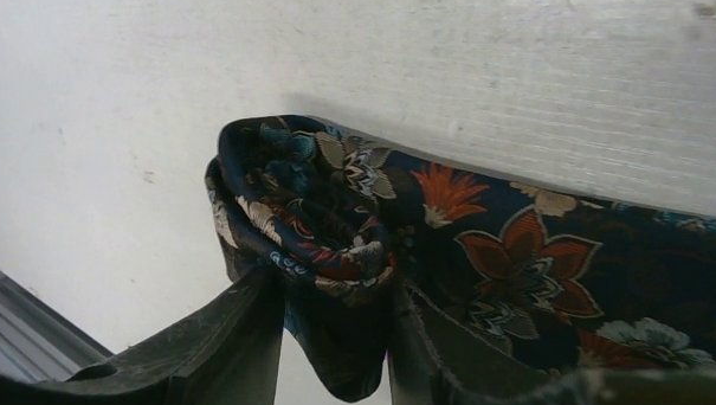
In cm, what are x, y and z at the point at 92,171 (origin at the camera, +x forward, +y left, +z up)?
(28.0, 14.7, 1.7)

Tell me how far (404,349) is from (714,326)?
0.212ft

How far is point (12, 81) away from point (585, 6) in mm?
331

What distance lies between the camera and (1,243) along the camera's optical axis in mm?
417

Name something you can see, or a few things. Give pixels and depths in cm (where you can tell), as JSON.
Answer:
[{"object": "tie", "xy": [511, 272]}, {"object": "tabletop", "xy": [442, 36], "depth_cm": 13.7}]

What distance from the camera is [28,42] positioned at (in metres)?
0.284

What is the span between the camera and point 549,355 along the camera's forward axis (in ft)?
0.438

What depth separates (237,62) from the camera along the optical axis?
0.613 feet

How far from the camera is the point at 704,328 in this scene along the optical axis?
10.5 centimetres

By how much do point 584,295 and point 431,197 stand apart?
0.044 metres

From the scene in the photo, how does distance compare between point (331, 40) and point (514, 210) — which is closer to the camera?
point (514, 210)

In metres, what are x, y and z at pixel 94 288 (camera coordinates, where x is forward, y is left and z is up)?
(0.324, 0.170, -0.055)

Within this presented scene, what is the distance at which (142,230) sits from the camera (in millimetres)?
264

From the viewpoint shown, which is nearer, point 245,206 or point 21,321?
point 245,206

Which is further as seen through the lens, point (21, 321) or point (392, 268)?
point (21, 321)

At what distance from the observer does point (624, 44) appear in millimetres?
113

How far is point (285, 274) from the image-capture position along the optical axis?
0.128 meters

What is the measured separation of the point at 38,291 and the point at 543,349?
0.401m
